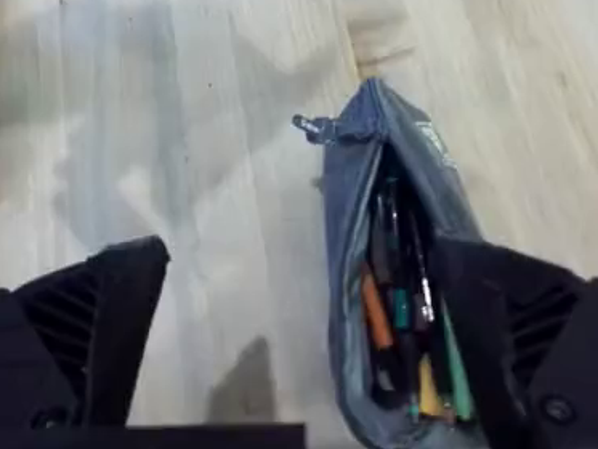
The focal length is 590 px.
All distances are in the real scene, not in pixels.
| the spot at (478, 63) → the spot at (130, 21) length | 27.6 centimeters |
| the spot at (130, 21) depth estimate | 47.1 centimeters |
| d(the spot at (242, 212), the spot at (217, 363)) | 10.6 centimeters |
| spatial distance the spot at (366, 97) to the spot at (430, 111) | 9.7 centimeters |
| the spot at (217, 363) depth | 39.6 centimeters |
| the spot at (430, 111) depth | 43.0 centimeters |
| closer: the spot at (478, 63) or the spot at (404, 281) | The spot at (404, 281) |
